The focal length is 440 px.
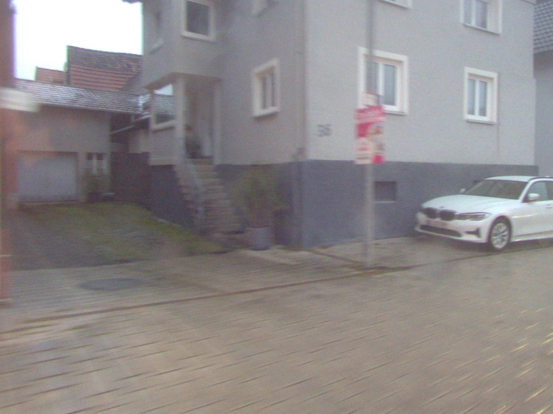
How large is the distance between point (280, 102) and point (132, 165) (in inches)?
468

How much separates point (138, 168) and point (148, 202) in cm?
331

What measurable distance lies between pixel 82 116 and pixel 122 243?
11.5m

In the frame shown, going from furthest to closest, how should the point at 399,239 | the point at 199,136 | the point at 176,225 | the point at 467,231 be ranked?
1. the point at 199,136
2. the point at 176,225
3. the point at 399,239
4. the point at 467,231

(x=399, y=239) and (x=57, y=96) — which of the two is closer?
(x=399, y=239)

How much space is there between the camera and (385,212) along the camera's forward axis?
9.49 metres

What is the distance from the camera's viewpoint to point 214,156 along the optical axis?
1325 centimetres

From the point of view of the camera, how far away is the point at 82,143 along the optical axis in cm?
1952

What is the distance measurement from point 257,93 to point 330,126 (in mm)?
2803

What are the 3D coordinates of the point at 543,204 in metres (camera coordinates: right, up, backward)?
(5.47, 0.04, -8.62)

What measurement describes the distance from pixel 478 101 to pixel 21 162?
17102 mm

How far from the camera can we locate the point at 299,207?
8.60m

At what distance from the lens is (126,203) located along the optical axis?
18456mm

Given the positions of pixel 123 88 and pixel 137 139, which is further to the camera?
pixel 123 88

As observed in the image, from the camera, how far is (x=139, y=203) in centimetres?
1819

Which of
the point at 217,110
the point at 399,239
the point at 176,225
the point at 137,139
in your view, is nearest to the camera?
the point at 399,239

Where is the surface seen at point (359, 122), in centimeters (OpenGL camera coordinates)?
(131, 128, -681)

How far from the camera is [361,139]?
681cm

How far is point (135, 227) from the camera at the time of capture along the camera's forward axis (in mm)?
12535

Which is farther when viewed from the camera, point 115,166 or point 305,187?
point 115,166

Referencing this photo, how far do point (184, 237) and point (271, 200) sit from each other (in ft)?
9.28

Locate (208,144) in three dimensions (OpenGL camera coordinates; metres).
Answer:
(-2.20, 1.97, -14.55)

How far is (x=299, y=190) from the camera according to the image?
8625 mm
